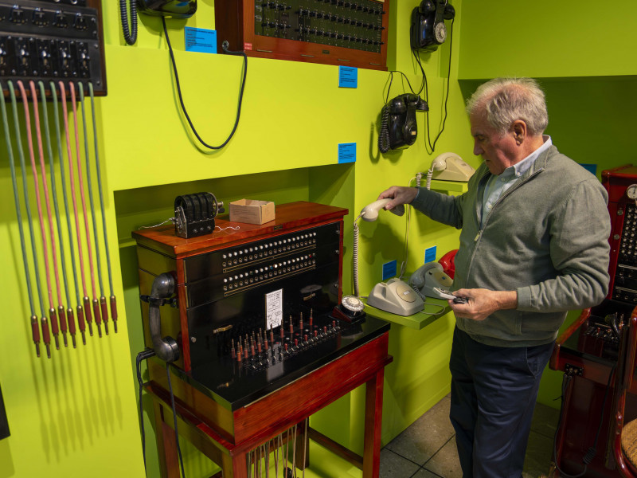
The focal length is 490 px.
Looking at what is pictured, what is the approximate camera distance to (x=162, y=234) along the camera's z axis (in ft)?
5.36

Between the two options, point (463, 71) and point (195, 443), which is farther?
point (463, 71)

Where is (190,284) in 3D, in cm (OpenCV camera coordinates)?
(-41, 14, 157)

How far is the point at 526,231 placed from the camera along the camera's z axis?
1649 millimetres

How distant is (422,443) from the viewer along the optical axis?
2797mm

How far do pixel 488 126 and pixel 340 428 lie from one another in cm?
168

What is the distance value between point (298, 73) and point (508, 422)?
153cm

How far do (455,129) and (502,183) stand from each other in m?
1.21

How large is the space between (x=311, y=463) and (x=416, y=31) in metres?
2.27

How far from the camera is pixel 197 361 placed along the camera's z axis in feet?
5.45

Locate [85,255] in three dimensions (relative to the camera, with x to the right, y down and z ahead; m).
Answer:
(-0.67, 0.05, 1.42)

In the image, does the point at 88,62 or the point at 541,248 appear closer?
the point at 88,62

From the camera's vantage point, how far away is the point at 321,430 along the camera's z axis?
8.78ft

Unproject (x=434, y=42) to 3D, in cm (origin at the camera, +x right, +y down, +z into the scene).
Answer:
(58, -98, 247)

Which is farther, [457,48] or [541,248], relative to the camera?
[457,48]

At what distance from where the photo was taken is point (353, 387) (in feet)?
6.41

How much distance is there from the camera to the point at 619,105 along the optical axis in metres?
2.74

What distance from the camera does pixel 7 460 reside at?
4.42 ft

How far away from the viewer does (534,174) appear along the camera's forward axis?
5.40ft

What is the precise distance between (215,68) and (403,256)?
1.49 m

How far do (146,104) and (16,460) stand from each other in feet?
3.52

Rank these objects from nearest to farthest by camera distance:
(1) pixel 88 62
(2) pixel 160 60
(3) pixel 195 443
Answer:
(1) pixel 88 62
(2) pixel 160 60
(3) pixel 195 443

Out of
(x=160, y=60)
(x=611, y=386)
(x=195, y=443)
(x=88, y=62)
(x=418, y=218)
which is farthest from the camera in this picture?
(x=418, y=218)
